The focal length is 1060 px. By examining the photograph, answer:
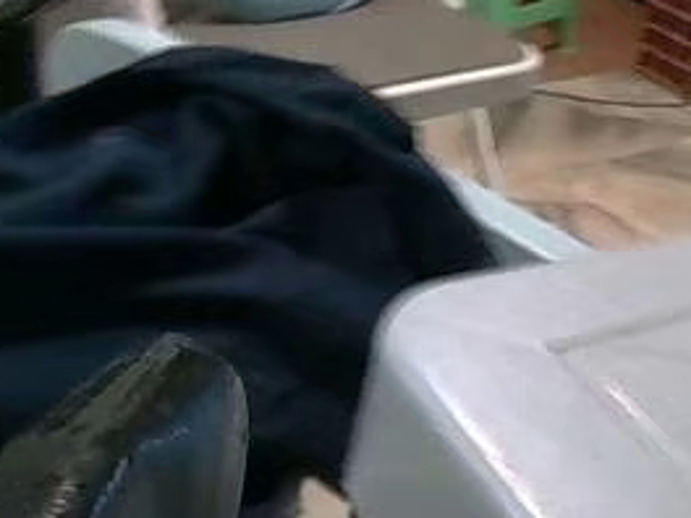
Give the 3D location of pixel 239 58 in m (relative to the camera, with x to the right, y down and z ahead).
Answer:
(-0.047, -0.091, 0.502)

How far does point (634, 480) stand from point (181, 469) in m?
0.10

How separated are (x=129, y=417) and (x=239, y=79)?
0.42 meters

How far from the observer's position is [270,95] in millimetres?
479

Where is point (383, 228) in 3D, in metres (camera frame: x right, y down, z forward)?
(0.017, -0.012, 0.456)

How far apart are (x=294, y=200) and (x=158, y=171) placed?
57 millimetres

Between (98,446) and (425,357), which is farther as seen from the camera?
(425,357)

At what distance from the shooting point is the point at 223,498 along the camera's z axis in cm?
10.2

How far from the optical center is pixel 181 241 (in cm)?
42.6

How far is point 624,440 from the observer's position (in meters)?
0.17

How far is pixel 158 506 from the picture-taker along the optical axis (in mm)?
82

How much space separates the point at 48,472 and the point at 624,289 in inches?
6.09

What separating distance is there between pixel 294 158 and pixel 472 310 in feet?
0.91

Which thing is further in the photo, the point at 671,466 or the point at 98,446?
the point at 671,466

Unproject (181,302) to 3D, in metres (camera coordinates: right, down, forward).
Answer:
(-0.061, 0.017, 0.414)

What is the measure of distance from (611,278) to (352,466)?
6.4 centimetres

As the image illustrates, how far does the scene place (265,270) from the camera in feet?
1.43

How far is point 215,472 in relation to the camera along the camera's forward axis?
0.10m

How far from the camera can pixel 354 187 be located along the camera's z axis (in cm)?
45.8

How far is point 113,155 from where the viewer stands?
46.8 centimetres
